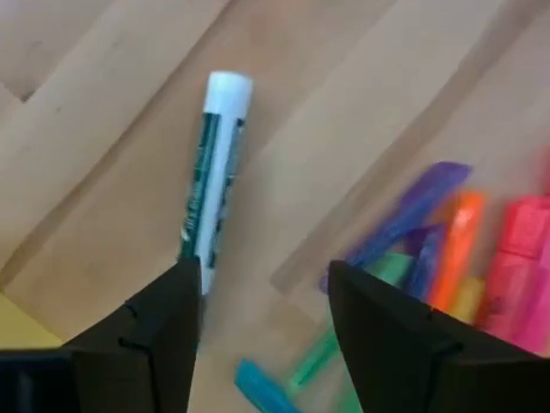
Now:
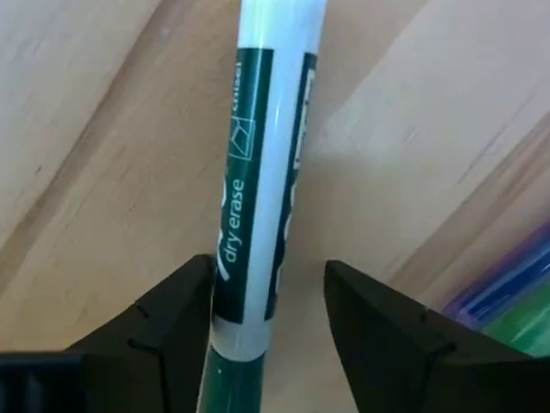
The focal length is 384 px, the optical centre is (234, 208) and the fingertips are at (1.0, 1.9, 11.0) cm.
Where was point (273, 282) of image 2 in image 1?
[213, 244]
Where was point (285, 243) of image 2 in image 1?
[221, 221]
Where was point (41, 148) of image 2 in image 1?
[80, 159]
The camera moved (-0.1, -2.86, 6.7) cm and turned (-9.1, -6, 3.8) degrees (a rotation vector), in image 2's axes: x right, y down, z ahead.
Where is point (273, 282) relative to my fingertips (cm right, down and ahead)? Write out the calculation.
Match in image 1: (213, 244)
Lens distortion: small
With the camera's turn undone = (213, 244) rotated by (9.1, 6, -3.8) degrees = (254, 183)
Disparity in y = 183 - 282 = -99 px
Pixels from centre = 183 - 208 = -25 px
Depth = (focal length * move down - pixels from centre * move ahead) / disparity = (384 * (-2.86) - (-25) * 6.7) / (-99) = (-1098.24 - (-167.5)) / (-99) = -930.74 / (-99) = 9.4 cm
Right of the camera = (x - centre x) * depth / focal length = (273 - 234) * 9.4 / 384 = 1.0 cm
Down from the camera = (y - centre y) * depth / focal length = (282 - 208) * 9.4 / 384 = 1.8 cm
From the fingertips = (right, down, depth) - fingertips = (1.0, 1.8, 9.4) - (1.0, 1.9, 11.0) = (0.0, -0.1, -1.6) cm
Between the fingers? yes
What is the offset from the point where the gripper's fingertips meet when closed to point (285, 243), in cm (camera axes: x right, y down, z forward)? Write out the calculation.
Match in image 1: (221, 221)
Lens distortion: small
With the camera's turn undone = (221, 221) rotated by (9.1, 6, -3.8) degrees = (260, 159)
Disparity in y = 159 - 243 = -84 px
Pixels from centre = 159 - 208 = -49 px
Depth = (focal length * move down - pixels from centre * move ahead) / disparity = (384 * (-2.86) - (-49) * 6.7) / (-84) = (-1098.24 - (-328.3)) / (-84) = -769.94 / (-84) = 9.2 cm
Right of the camera = (x - centre x) * depth / focal length = (285 - 234) * 9.2 / 384 = 1.2 cm
Down from the camera = (y - centre y) * depth / focal length = (243 - 208) * 9.2 / 384 = 0.8 cm
From the fingertips = (right, down, depth) - fingertips = (1.2, 0.8, 9.2) - (1.0, 1.9, 11.0) = (0.2, -1.1, -1.8) cm
Between the fingers? maybe
